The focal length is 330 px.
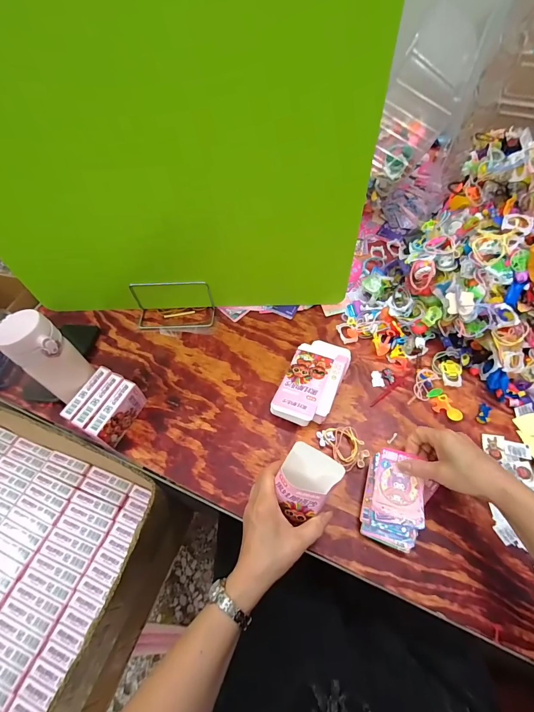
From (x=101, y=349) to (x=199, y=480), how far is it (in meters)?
0.319

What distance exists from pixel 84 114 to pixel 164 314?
35.1 centimetres

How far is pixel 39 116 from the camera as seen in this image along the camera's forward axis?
0.526 m

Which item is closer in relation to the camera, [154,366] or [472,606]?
[472,606]

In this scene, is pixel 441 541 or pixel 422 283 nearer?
pixel 441 541

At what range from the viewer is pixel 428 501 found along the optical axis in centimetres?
45.7

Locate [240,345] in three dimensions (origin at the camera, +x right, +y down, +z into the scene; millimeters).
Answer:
(-49, -20, 620)

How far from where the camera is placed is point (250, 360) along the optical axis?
60.1 cm

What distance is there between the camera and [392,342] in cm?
58.9

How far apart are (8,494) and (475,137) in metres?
1.073

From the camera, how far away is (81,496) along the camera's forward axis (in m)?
0.600

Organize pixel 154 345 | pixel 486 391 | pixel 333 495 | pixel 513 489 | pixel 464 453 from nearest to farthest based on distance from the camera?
1. pixel 513 489
2. pixel 464 453
3. pixel 333 495
4. pixel 486 391
5. pixel 154 345

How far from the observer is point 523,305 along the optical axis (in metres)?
0.537

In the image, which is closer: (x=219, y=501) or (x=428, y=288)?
(x=219, y=501)

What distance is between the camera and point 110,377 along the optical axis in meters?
0.518

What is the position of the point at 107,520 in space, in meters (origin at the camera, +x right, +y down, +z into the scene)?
(-0.278, 0.285, 0.578)

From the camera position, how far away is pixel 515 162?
1.725ft

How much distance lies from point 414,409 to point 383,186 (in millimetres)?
486

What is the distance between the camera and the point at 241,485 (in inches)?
18.97

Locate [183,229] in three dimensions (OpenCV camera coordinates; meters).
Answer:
(-0.175, -0.264, 0.694)

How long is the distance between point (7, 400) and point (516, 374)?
2.790 ft

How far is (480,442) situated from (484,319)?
0.633 feet

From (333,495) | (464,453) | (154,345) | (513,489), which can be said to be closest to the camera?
(513,489)
